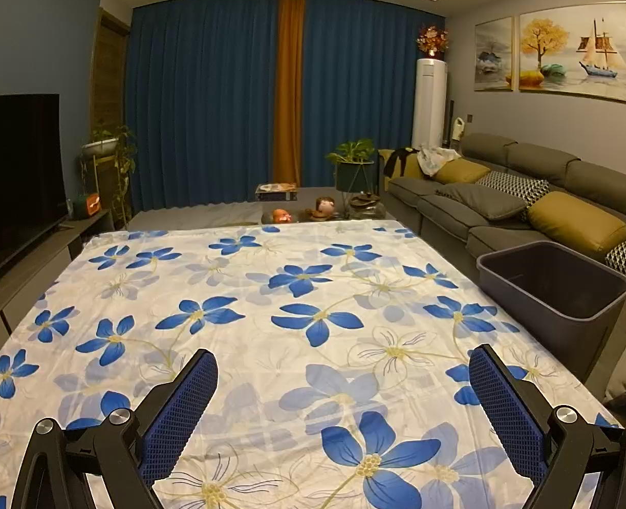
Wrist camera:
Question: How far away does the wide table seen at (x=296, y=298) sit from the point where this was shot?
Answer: ~44.8cm

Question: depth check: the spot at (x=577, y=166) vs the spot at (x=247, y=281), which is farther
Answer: the spot at (x=577, y=166)

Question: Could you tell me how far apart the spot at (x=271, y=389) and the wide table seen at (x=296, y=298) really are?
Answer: ~17.5cm

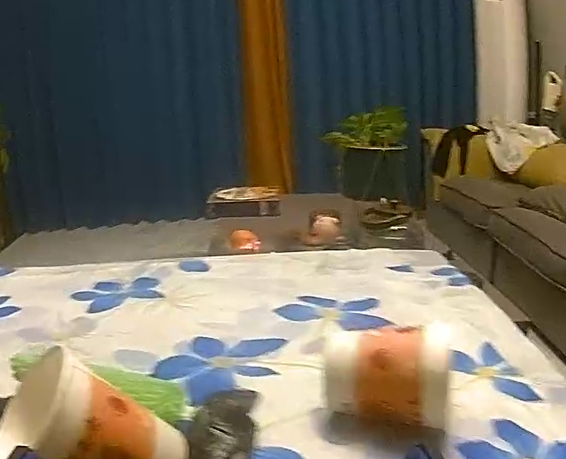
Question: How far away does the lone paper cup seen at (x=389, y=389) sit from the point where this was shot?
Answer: ~29.3cm

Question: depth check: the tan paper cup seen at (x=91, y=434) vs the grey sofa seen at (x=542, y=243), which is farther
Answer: the grey sofa

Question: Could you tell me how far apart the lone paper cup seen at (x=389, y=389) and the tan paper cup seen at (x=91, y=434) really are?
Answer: ~17.6cm

